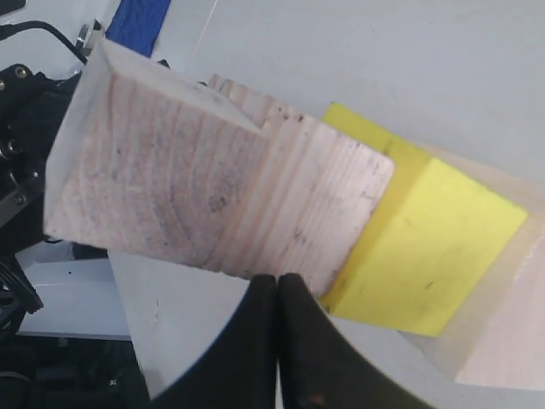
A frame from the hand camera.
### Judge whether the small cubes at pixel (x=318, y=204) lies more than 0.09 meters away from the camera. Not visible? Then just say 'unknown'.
Yep.

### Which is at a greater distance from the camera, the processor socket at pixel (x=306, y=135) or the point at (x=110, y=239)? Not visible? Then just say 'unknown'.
unknown

